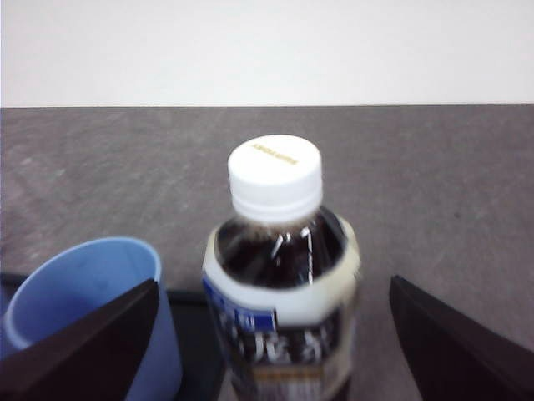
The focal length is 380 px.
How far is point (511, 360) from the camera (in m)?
0.074
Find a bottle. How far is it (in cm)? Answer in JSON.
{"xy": [280, 269], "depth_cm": 12.3}
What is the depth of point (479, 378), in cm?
7.7
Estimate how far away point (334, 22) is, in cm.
56.8
